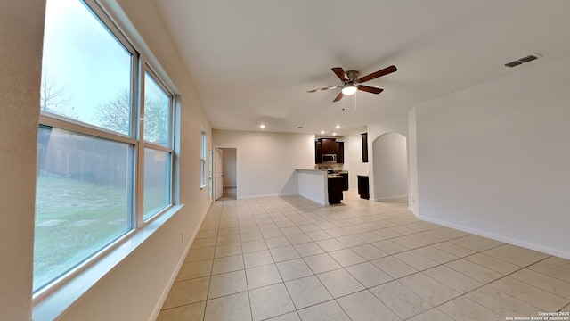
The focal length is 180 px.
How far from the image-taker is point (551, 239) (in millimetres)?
2570

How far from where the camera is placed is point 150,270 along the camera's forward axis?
1.49 meters

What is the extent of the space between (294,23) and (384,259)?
307cm

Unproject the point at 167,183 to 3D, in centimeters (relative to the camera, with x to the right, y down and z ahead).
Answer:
(-148, 29, 230)

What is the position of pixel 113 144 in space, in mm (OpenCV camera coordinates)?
(-1166, -112, 1238)

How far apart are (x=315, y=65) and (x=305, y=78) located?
1.27ft

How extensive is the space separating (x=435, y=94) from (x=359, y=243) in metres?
3.25

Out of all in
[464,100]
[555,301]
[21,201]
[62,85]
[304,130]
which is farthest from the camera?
[304,130]

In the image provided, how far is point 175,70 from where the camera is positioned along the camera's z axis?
7.15 ft

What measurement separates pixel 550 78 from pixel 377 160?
3782 millimetres

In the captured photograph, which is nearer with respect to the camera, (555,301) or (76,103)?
(76,103)

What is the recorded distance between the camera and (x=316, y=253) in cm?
268

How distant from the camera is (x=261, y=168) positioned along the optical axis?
7109mm

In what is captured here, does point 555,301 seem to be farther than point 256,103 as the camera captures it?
No

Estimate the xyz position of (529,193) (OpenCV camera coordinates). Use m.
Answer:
(3.70, 0.51, 2.75)

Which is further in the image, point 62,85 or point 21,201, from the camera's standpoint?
point 62,85

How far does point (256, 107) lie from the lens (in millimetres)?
4258

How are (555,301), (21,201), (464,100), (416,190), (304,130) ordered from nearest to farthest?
(21,201)
(555,301)
(464,100)
(416,190)
(304,130)

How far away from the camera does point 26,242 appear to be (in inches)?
23.0

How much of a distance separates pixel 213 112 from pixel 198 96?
3.56ft

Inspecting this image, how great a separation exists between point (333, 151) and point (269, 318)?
7.48m

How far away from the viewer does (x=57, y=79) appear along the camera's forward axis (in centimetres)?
82

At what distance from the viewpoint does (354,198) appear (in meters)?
6.73
